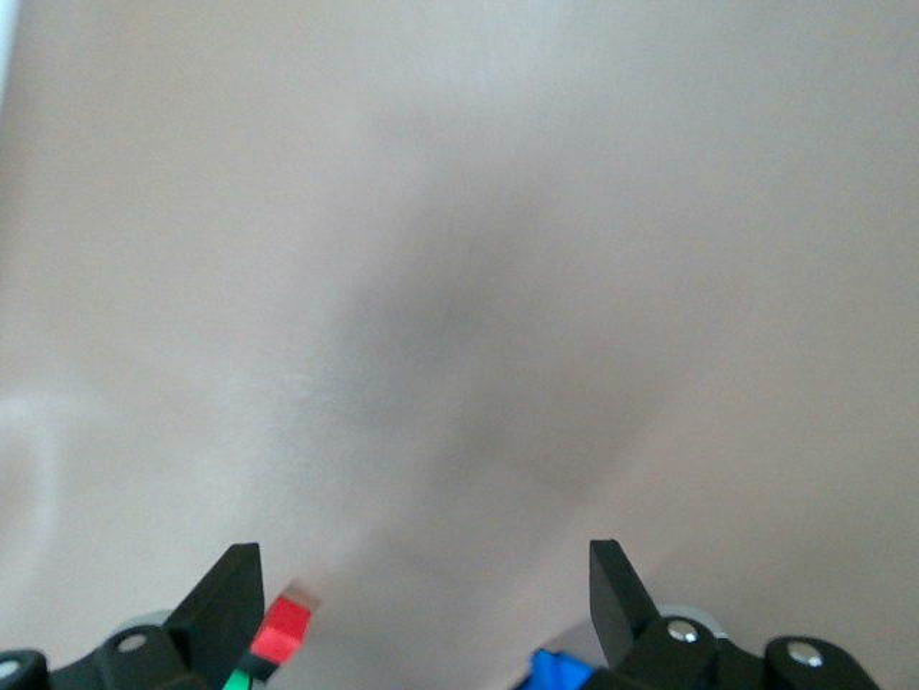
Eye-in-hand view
1. Compute the x-y correction (tool frame, no approach) needed to point the gripper at the red cube at (287,627). A rough figure will do. Don't use digits.
Fifteen centimetres to the left / twenty-four centimetres down
2. Robot, how far forward along the tool axis is the red cube at (287,627) from your fingertips? A rough figure will do. Don't use digits.
Thirty-two centimetres
